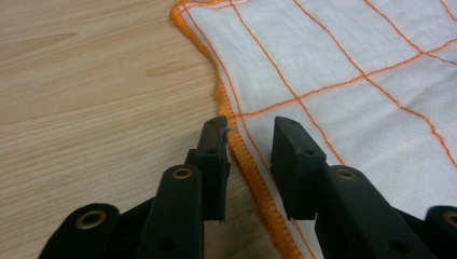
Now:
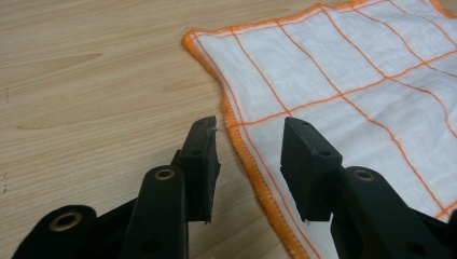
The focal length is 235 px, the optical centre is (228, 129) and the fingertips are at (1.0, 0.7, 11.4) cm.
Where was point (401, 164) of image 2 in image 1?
[445, 166]
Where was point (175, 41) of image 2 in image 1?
[162, 15]
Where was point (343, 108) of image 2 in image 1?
[367, 93]
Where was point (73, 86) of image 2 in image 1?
[41, 73]
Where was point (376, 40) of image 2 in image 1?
[409, 6]
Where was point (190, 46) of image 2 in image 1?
[179, 21]
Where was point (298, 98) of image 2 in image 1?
[310, 82]
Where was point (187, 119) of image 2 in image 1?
[173, 110]
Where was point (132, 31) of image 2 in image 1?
[112, 5]
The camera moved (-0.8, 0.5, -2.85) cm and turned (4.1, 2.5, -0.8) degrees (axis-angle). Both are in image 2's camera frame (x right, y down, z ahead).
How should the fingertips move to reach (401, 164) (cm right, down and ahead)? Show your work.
Same point in image 1: (445, 166)
Lens distortion: small
Corrected for the turn = (445, 166) rotated by (-4.1, -2.5, 0.8) degrees = (429, 185)
Disparity in x = 429 - 401 = 28 px
Pixels from centre = 429 - 228 = 201 px
Depth = (focal length * move right - pixels from centre * move ahead) / disparity = (235 * (-0.8) - 201 * (-2.85)) / 28 = (-188 - (-572.85)) / 28 = 384.85 / 28 = 13.7 cm
Right of the camera = (x - centre x) * depth / focal length = (401 - 228) * 13.7 / 235 = 10.1 cm
Down from the camera = (y - centre y) * depth / focal length = (164 - 129) * 13.7 / 235 = 2.0 cm
Offset = (right, down, depth) - fingertips = (10.1, 2.0, 13.7) - (1.0, 0.7, 11.4) = (9.1, 1.3, 2.3) cm
Between the fingers? no
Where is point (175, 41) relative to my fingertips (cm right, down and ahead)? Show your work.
Same point in image 1: (162, 15)
Lens distortion: small
Corrected for the turn = (162, 15) rotated by (-4.1, -2.5, 0.8) degrees = (155, 33)
Disparity in x = 155 - 175 = -20 px
Pixels from centre = 155 - 228 = -73 px
Depth = (focal length * move right - pixels from centre * move ahead) / disparity = (235 * (-0.8) - (-73) * (-2.85)) / (-20) = (-188 - 208.05) / (-20) = -396.05 / (-20) = 19.8 cm
Right of the camera = (x - centre x) * depth / focal length = (175 - 228) * 19.8 / 235 = -4.5 cm
Down from the camera = (y - centre y) * depth / focal length = (41 - 129) * 19.8 / 235 = -7.4 cm
Offset = (right, down, depth) - fingertips = (-4.5, -7.4, 19.8) - (1.0, 0.7, 11.4) = (-5.5, -8.1, 8.4) cm
Between the fingers? no
